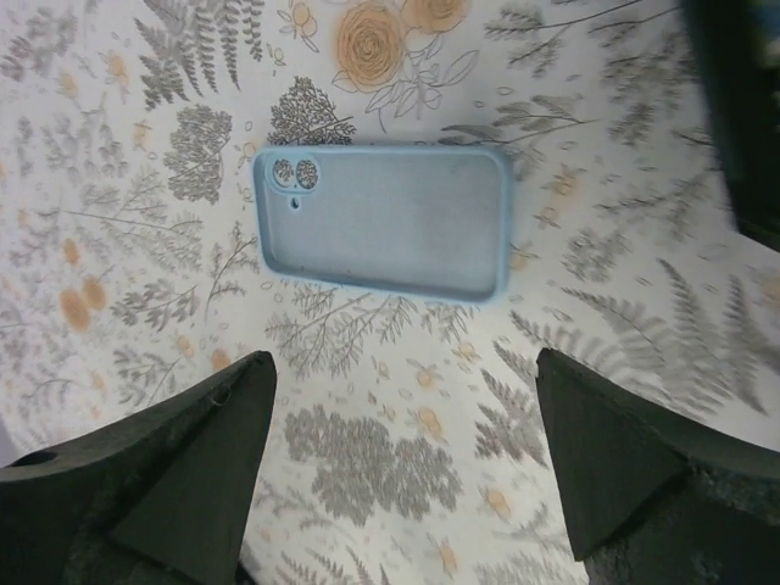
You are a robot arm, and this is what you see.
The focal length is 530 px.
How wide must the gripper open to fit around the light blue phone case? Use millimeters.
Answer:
~76 mm.
